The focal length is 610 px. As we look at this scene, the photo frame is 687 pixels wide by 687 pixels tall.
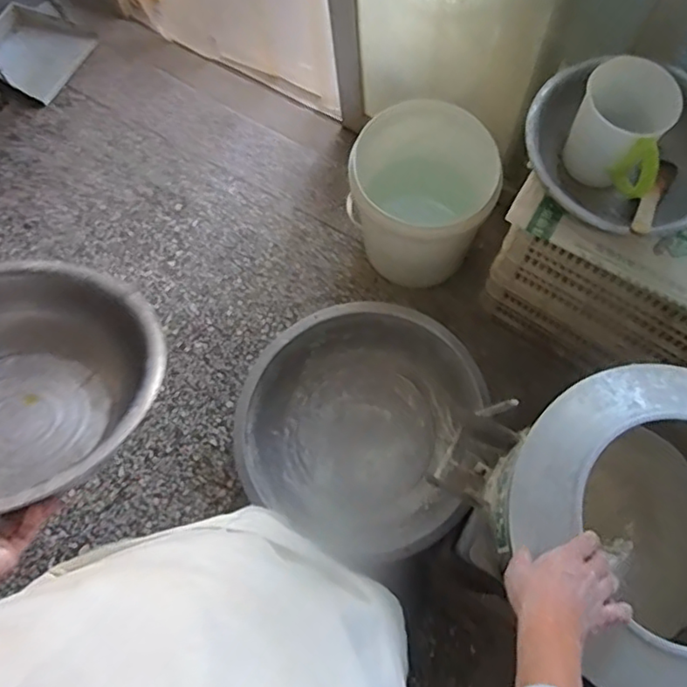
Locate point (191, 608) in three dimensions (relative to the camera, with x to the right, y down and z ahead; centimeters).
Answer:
(-7.8, 13.8, 34.4)

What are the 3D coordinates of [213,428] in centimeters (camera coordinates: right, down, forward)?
(-29.2, 18.6, 145.1)

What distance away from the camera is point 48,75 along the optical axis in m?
1.808

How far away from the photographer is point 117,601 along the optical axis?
33.3cm

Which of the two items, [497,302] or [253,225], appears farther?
[253,225]

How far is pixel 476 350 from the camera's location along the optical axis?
1.621 meters

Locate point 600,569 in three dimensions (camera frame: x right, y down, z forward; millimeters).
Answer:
(258, 222, 608)

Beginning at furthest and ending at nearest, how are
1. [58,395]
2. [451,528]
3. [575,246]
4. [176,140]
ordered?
[176,140], [451,528], [575,246], [58,395]

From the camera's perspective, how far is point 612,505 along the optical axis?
0.874 m

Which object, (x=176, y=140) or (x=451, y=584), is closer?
(x=451, y=584)

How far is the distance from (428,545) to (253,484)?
1.265 ft

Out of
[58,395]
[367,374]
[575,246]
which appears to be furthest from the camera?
[367,374]

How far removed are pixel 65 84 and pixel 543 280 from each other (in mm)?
1521

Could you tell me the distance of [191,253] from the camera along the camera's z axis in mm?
1624

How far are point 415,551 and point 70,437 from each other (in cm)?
76.7

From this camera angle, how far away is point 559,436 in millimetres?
688

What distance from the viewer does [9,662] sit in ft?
0.894

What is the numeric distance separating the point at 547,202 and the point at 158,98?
4.264ft

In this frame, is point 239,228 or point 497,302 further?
point 239,228

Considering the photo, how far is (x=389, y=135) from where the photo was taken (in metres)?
1.278

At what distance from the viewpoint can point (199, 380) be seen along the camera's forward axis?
1501mm

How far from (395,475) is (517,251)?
61.1 centimetres

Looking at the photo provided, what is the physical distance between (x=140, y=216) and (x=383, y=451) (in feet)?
2.967
